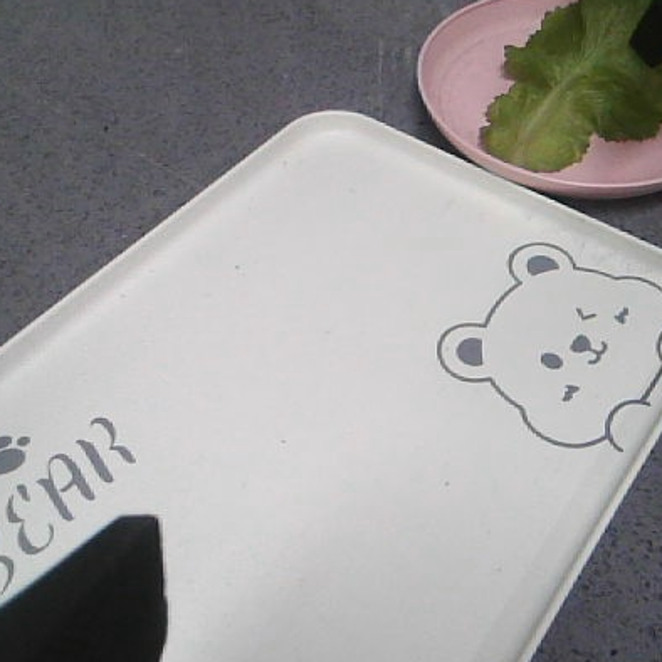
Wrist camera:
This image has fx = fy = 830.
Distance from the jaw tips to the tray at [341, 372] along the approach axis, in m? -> Looks like 0.257 metres.
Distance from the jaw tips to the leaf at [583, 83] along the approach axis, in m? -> Looks like 0.414 metres.
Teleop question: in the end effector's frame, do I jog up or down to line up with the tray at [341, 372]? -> Go down.
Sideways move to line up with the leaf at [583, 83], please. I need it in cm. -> That's 10.5 centimetres to the right.
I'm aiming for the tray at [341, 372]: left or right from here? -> Pretty sure it's left.
